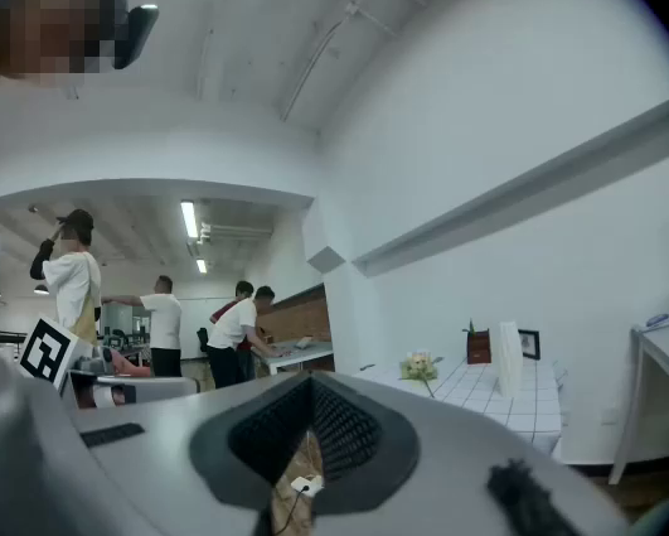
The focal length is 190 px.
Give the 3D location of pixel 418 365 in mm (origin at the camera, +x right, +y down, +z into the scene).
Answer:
(340, 377, 674)

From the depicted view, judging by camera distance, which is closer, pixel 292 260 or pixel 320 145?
pixel 320 145

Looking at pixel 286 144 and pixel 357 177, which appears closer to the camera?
pixel 357 177

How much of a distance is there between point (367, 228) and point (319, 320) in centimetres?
144.5

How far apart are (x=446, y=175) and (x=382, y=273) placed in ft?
2.607

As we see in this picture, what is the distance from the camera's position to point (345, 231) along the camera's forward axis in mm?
1571

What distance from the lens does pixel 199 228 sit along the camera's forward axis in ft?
9.809

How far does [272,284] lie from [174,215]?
2526 mm

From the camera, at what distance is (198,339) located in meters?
5.073

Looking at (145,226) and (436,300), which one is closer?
(436,300)

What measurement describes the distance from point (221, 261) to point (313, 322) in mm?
4207

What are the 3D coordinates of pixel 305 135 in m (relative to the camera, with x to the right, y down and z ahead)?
(-0.290, -1.460, 1.846)

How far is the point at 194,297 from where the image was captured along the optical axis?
5.329 meters

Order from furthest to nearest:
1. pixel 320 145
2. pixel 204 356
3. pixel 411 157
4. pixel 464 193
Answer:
pixel 204 356 → pixel 320 145 → pixel 411 157 → pixel 464 193

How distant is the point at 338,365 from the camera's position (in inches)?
62.95

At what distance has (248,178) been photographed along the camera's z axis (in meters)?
1.372

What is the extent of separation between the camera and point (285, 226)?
2979 millimetres

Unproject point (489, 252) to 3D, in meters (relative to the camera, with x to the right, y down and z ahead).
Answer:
(0.787, -0.083, 0.835)

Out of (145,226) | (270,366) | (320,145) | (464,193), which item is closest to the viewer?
(464,193)

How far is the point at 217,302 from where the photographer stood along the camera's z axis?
18.754 ft

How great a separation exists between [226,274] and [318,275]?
538.9cm

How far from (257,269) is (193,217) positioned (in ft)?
7.186

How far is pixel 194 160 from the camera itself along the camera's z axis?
1151mm
